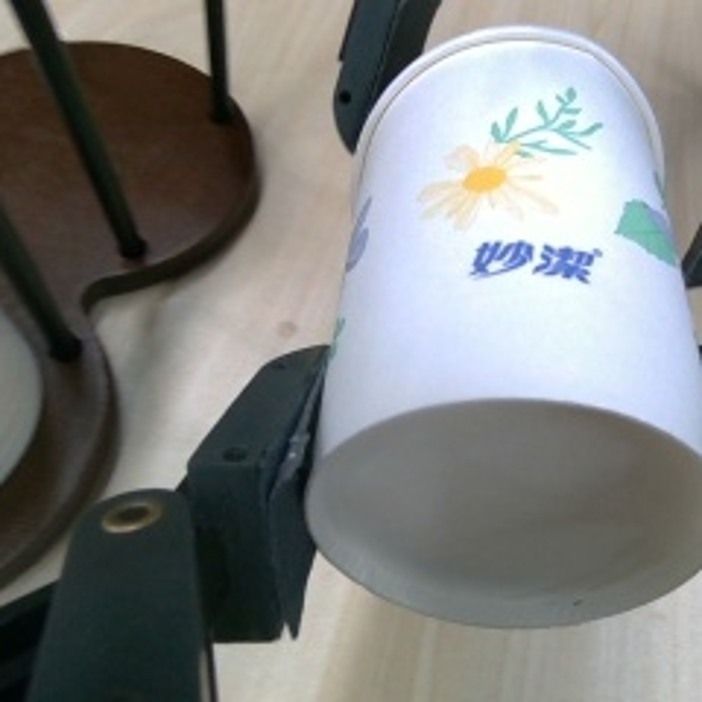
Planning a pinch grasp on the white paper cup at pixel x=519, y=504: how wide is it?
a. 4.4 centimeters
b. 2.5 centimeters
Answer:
a. 4.4 centimeters
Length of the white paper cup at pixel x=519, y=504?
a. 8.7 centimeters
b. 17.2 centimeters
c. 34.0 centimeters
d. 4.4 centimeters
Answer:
a. 8.7 centimeters
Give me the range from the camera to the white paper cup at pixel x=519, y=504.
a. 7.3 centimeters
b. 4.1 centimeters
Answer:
a. 7.3 centimeters
